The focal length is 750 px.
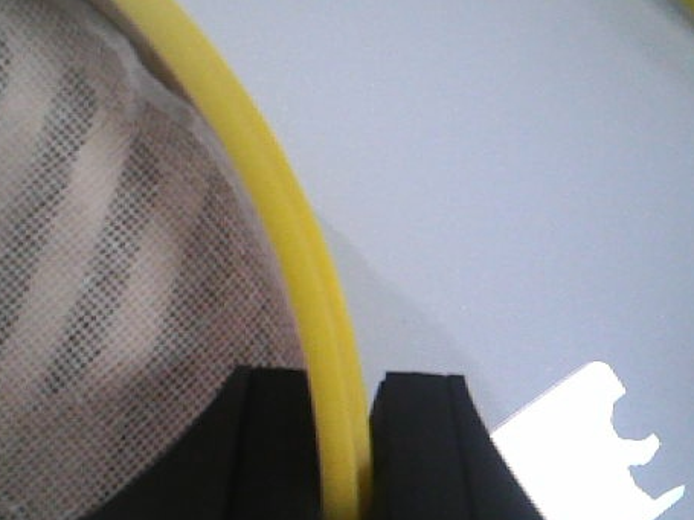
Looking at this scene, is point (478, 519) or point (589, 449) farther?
point (589, 449)

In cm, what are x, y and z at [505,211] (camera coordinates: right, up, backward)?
(5.0, 1.5, -23.5)

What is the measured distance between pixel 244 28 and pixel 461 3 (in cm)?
7.0

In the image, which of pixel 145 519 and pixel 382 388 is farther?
pixel 382 388

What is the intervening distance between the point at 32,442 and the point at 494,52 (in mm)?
177

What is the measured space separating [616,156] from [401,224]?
7.5 cm

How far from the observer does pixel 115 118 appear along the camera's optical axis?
0.16 metres

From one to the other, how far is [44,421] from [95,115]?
0.06 metres

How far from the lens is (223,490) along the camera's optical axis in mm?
81

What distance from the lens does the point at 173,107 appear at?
15.4 centimetres

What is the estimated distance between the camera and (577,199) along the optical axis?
0.24 meters

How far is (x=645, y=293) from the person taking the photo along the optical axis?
237 mm

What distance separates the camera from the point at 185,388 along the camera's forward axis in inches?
6.05

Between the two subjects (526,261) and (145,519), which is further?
(526,261)

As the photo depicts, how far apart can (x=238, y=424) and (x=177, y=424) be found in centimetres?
6.1

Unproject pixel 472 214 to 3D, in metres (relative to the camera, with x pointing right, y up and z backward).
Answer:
(0.039, 0.014, -0.233)

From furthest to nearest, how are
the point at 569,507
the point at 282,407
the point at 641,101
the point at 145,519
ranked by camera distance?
1. the point at 641,101
2. the point at 569,507
3. the point at 282,407
4. the point at 145,519

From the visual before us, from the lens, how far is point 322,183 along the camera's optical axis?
0.751 feet

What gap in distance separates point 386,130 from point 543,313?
0.07m

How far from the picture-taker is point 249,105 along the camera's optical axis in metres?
0.10

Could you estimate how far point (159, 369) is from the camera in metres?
0.15

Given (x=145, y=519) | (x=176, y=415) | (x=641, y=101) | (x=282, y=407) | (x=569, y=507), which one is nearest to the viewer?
(x=145, y=519)

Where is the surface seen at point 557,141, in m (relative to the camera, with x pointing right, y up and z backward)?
(0.068, 0.038, -0.240)
